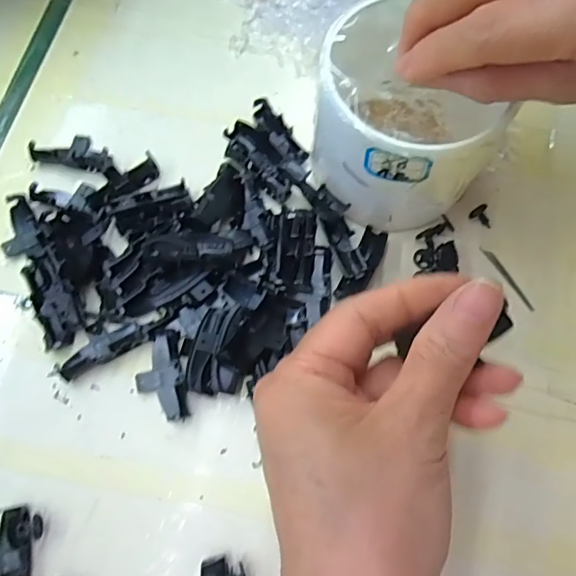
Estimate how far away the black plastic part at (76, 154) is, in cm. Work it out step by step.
Edge pixels: (27, 146), (113, 160)
Real size ≈ 4.7 cm
Apparent size = sqrt((113 - 27)^2 + (160 - 146)^2) = 87 px
Focal length ≈ 500 px
Distance from the camera = focal length * real size / apparent size = 500 * 4.7 / 87 = 27.0 cm
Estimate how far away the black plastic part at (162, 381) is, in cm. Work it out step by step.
Edge pixels: (164, 331), (175, 421)
Real size ≈ 4.3 cm
Apparent size = sqrt((175 - 164)^2 + (421 - 331)^2) = 91 px
Distance from the camera = focal length * real size / apparent size = 500 * 4.3 / 91 = 23.6 cm
